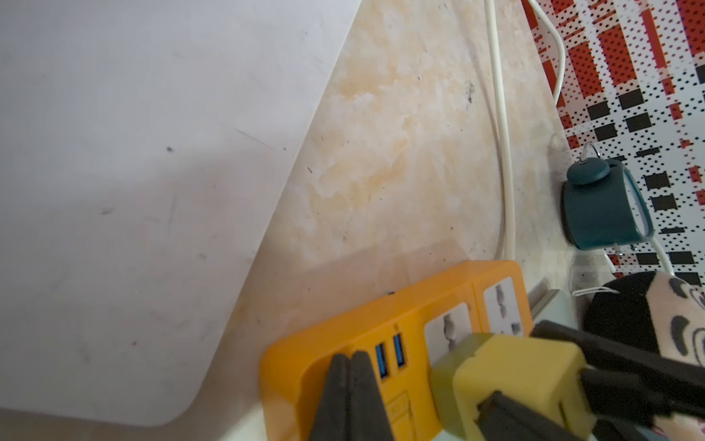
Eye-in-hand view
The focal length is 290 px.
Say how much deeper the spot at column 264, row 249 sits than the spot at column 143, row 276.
1.4 inches
